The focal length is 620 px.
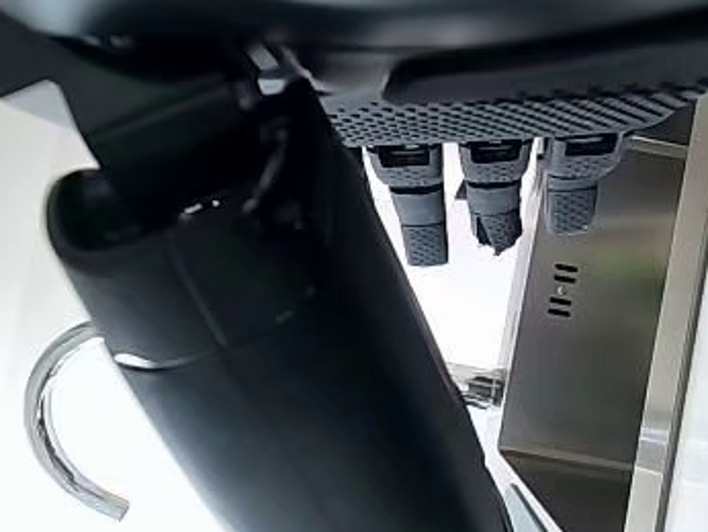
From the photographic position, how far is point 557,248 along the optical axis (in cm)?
50.8

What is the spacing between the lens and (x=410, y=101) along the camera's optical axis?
6.6 centimetres

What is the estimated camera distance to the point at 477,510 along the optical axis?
0.076m

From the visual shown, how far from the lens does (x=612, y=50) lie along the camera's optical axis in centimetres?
5.6

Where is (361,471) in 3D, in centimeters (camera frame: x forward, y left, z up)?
(6.6, -0.1, -2.3)

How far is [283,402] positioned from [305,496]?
1.3cm

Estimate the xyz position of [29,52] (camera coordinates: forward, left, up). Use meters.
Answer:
(0.059, 0.028, 0.019)

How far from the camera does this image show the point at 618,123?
8.5 cm

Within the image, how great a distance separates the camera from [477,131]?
94 millimetres

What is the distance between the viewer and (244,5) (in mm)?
52

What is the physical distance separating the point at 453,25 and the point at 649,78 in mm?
23

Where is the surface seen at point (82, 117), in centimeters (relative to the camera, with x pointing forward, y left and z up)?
(5.8, 2.4, 1.3)

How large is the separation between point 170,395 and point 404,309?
0.083ft

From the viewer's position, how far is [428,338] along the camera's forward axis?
0.071 meters

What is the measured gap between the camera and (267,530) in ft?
0.231

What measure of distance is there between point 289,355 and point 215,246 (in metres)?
0.012

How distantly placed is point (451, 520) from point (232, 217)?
0.045m

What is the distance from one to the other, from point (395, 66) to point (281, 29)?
0.036 ft
